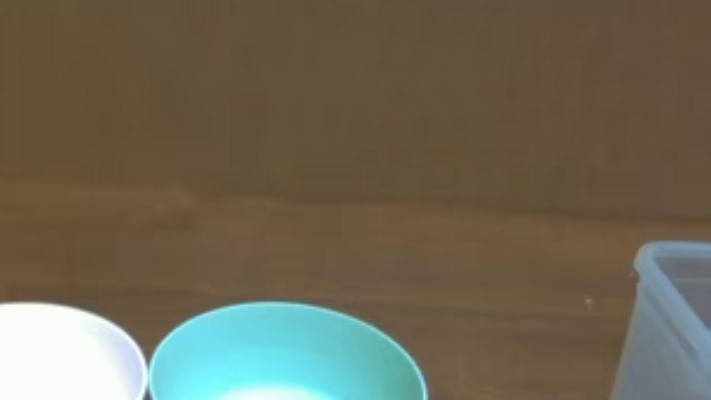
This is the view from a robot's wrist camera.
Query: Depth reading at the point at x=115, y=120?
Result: 58.8cm
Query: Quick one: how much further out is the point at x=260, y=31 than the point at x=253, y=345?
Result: 19.9cm
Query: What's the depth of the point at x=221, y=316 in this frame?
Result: 36.0cm
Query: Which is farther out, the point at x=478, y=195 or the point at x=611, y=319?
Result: the point at x=478, y=195
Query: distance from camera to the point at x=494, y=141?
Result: 62.1cm
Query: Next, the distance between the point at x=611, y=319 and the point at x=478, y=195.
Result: 16.9cm
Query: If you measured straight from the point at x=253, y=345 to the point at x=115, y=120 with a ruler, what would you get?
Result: 29.0cm
